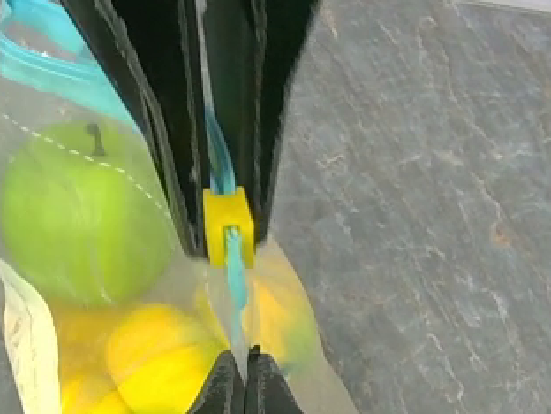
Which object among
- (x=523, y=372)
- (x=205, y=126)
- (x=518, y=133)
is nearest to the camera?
(x=205, y=126)

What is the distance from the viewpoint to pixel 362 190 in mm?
524

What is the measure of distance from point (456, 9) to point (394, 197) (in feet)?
0.787

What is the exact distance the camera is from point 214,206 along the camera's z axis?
0.143 m

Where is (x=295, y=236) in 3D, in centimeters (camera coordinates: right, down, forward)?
(1.4, 2.1, 48.7)

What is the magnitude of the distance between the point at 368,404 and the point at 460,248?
0.149 metres

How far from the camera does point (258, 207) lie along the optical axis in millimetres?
149

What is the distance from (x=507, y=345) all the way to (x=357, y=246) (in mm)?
126

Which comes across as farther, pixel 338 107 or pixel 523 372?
pixel 338 107

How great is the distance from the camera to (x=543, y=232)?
54.6 cm

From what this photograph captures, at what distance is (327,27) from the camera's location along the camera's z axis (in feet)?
2.009

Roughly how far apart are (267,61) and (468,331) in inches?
15.47

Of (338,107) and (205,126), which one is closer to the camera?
(205,126)

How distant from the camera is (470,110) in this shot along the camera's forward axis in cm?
59.9

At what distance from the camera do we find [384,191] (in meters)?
0.528

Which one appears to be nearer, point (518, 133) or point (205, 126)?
point (205, 126)

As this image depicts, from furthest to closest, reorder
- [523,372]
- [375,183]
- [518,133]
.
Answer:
1. [518,133]
2. [375,183]
3. [523,372]

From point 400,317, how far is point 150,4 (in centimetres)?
38.7

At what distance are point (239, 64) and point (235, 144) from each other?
0.054ft

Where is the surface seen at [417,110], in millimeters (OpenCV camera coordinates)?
(117, -78, 584)

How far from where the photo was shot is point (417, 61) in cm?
61.7

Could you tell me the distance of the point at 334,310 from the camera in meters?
0.462

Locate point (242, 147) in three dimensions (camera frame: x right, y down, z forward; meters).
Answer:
(-0.007, -0.012, 0.141)
